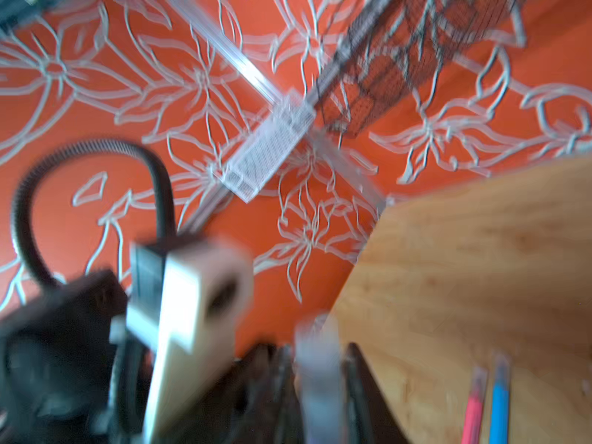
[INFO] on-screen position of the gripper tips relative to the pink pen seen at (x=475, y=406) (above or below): above
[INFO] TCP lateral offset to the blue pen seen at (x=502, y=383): 0.217 m to the right
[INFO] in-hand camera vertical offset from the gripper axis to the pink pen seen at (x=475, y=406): 0.235 m down
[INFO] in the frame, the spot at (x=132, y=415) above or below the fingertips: below
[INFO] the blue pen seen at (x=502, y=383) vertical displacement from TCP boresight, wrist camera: 0.206 m down
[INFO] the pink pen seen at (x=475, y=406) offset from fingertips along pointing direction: 0.104 m
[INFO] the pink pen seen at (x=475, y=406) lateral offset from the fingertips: 0.189 m to the right
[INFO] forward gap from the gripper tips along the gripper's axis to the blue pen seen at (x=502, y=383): 0.112 m
